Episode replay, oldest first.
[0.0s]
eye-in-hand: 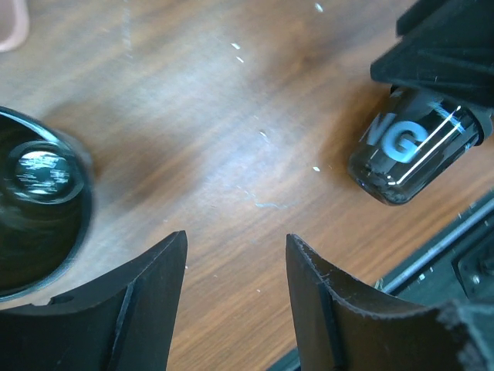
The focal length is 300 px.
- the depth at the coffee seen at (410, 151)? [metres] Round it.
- 0.24 metres.
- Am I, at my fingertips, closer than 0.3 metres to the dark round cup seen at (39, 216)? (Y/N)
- Y.
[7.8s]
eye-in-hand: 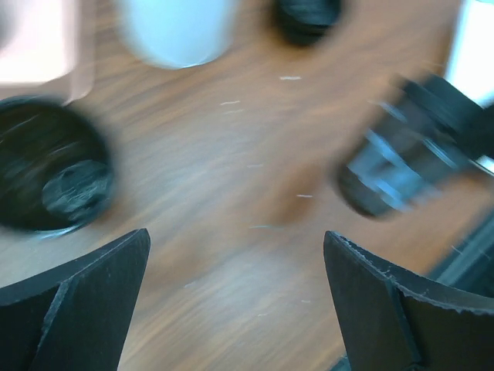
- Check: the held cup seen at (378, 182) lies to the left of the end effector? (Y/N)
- N.
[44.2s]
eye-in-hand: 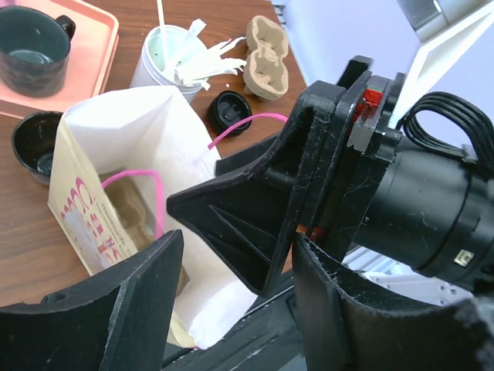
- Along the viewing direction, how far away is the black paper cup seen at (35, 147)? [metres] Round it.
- 0.42 metres.
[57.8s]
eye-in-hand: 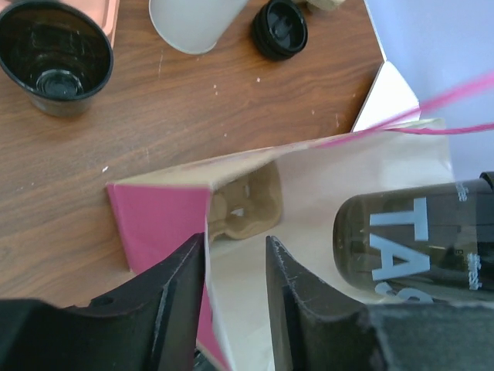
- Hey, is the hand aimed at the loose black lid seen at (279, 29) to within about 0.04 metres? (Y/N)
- N.
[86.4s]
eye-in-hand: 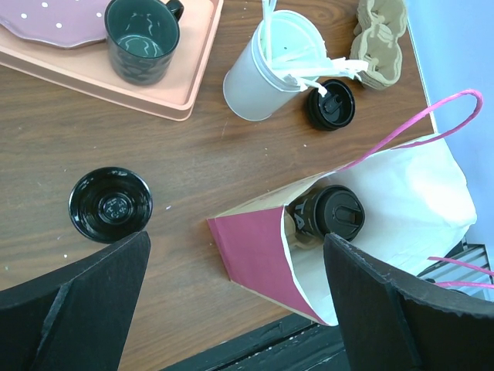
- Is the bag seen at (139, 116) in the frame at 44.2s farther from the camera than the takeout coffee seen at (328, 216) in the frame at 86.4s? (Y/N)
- N.
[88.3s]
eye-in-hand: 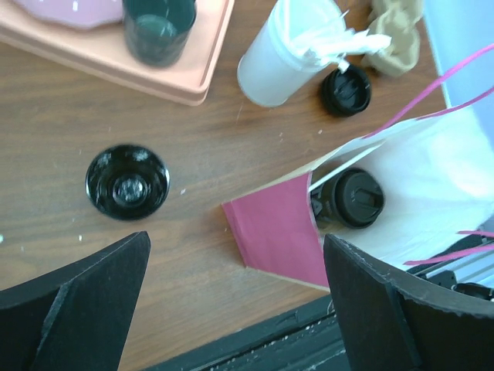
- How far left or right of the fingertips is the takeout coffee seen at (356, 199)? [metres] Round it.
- 0.16 metres right.
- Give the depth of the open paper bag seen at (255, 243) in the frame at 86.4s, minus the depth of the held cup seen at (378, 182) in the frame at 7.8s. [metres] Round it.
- 0.09 metres.
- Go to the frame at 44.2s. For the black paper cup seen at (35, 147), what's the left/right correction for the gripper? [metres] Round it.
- 0.30 metres left.
